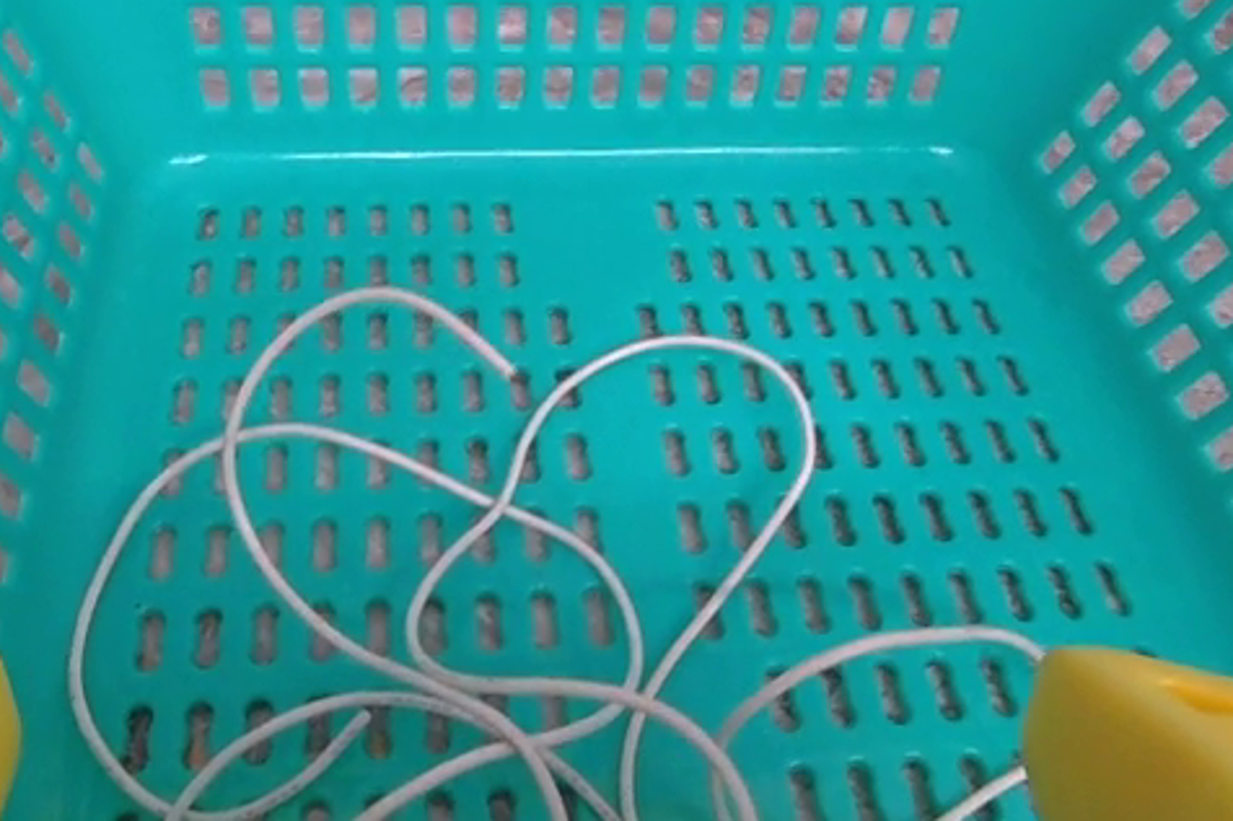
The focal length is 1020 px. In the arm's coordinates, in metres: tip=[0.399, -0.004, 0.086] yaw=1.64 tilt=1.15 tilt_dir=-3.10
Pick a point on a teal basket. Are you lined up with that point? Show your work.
Teal basket: pixel (866, 40)
Spot straight below the gripper: below the image
Offset right in the image ≈ 0.110 m
Offset up in the image ≈ 0.231 m
Image right, in the arm's axes = (cos(yaw), sin(yaw)) = (cos(1.64), sin(1.64)) = (-0.069, 0.998)
Image up, in the arm's axes = (-sin(yaw), cos(yaw)) = (-0.998, -0.069)
Move = offset right * image right + offset up * image up = 0.110 * (-0.069, 0.998) + 0.231 * (-0.998, -0.069) = (-0.238, 0.094) m
Target = tip + move = (0.399, -0.004) + (-0.238, 0.094) = (0.161, 0.090) m
Distance to move = sqrt((-0.238)^2 + 0.094^2) = 0.256 m
Lined up (within 0.02 m)? 0.256 >= 0.02, so no
